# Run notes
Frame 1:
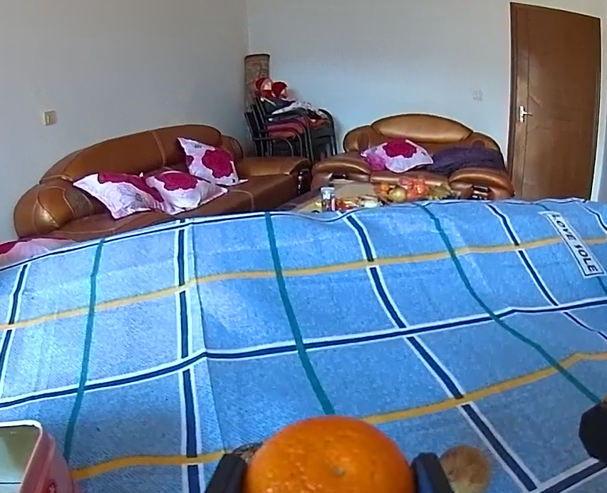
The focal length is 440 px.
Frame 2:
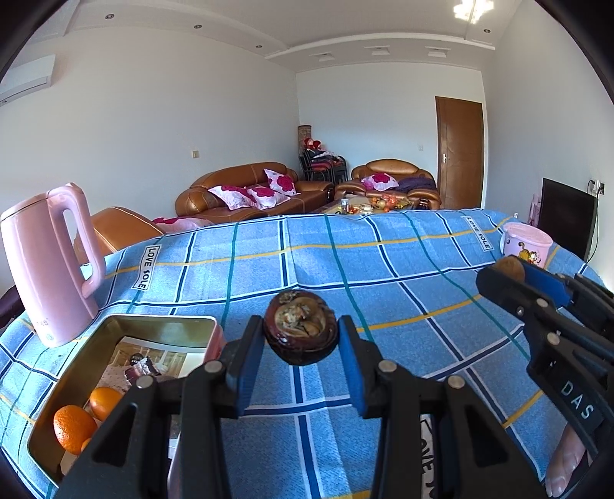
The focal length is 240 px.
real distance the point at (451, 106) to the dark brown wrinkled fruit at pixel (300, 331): 463cm
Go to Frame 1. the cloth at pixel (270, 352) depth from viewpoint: 28cm
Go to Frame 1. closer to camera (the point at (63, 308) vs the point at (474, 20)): the point at (63, 308)
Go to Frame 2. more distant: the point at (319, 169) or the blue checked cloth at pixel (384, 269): the point at (319, 169)
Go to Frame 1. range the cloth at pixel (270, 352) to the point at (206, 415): 6cm
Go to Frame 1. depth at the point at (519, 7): 341cm
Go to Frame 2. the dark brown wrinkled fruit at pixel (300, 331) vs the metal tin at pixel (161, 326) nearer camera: the dark brown wrinkled fruit
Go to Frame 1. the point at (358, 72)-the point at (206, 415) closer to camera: the point at (206, 415)
